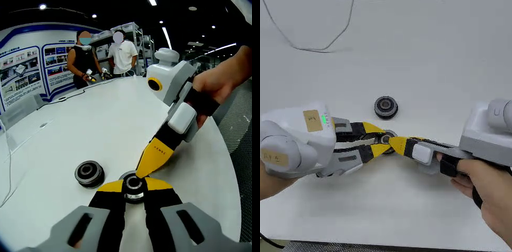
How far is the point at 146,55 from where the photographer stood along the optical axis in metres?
2.87

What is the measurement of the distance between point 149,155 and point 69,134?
242 mm

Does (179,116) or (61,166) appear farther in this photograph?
(61,166)

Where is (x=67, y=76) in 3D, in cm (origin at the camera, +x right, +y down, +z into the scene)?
(-135.2, -112.7, 211.9)

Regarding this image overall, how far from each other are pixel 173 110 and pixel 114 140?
0.485 ft

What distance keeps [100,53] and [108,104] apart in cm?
264.5

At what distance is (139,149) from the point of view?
0.19 meters

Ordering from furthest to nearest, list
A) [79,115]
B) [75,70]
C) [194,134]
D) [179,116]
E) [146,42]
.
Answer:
[146,42] → [75,70] → [79,115] → [194,134] → [179,116]

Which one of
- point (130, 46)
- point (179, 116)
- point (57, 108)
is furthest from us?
point (130, 46)

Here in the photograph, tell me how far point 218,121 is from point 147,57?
343.5 centimetres

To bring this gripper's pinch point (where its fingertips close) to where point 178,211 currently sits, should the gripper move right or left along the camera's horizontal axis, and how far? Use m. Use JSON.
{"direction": "right", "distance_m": 0.022}

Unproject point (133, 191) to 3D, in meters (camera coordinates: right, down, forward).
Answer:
(0.007, 0.071, 0.105)

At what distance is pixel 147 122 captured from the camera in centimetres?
27.4

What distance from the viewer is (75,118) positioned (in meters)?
0.37

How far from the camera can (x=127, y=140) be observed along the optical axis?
221 mm

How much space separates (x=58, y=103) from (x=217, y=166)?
3.006 ft

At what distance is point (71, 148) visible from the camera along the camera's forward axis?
222mm

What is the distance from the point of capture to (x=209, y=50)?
3812mm

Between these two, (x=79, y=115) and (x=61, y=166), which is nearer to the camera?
(x=61, y=166)

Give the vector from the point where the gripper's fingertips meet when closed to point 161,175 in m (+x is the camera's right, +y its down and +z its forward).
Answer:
(0.040, 0.008, 0.026)

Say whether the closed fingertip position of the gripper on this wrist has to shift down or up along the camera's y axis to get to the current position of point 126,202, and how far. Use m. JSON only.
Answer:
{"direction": "down", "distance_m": 0.031}

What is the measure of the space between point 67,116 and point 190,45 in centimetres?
693.9

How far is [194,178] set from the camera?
0.396 feet

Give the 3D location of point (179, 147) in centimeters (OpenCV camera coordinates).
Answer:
(9.6, 3.8, 18.2)

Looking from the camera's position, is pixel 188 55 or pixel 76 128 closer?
pixel 76 128

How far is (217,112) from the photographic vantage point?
0.26 m

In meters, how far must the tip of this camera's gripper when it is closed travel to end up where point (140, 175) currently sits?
0.01
